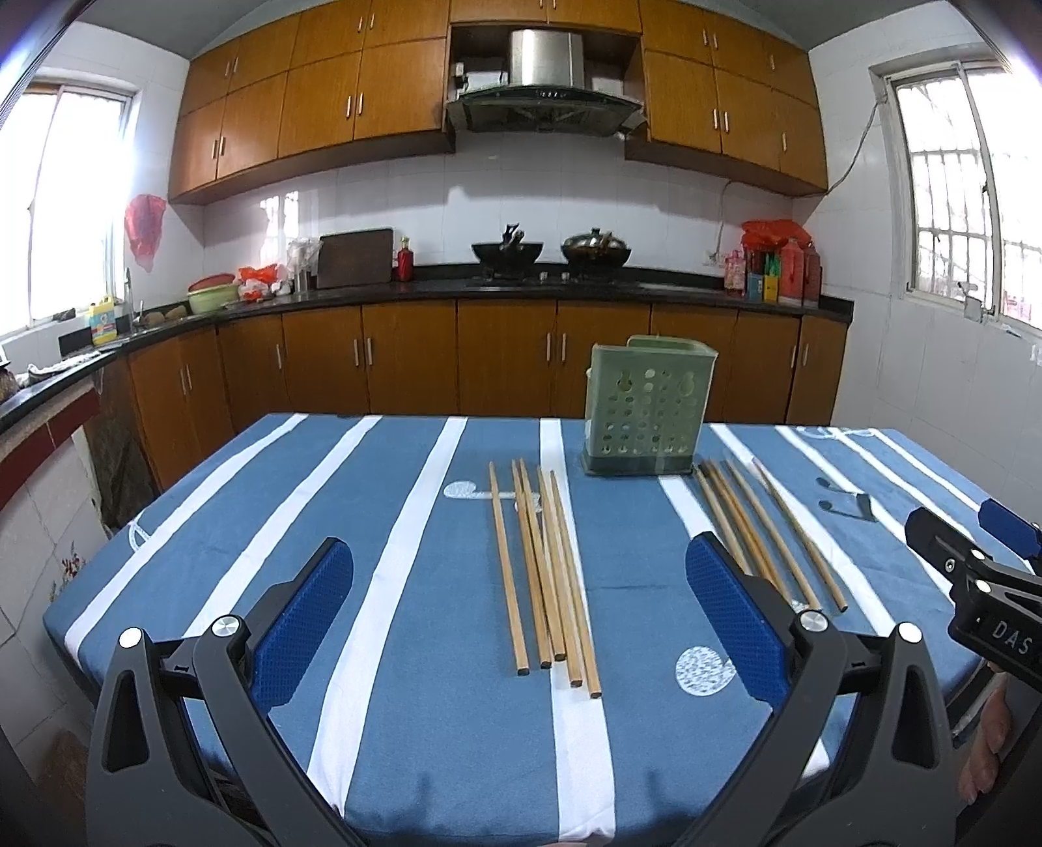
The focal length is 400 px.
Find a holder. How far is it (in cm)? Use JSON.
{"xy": [645, 408], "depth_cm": 40.4}
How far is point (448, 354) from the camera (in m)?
1.528
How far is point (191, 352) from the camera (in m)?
1.240
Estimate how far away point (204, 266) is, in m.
1.798
